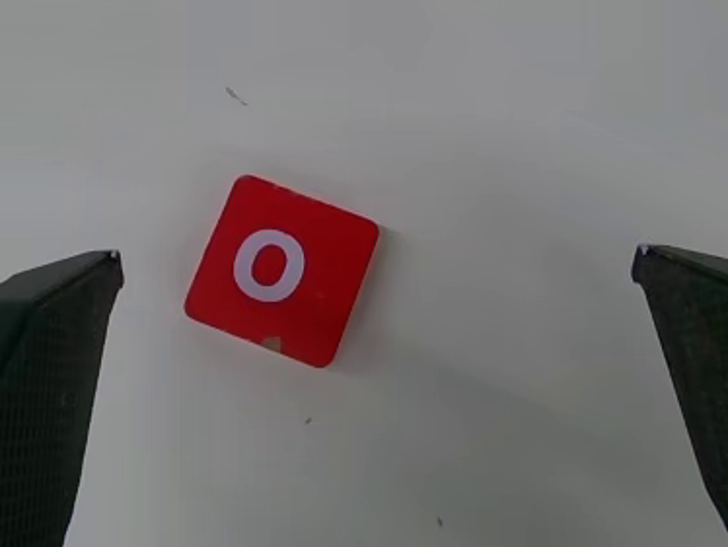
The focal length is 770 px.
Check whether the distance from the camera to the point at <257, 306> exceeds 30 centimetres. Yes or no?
No
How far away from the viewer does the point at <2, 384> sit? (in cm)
6.5 centimetres
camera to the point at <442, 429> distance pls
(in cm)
16.0 centimetres
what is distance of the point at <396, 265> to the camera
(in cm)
16.4 centimetres
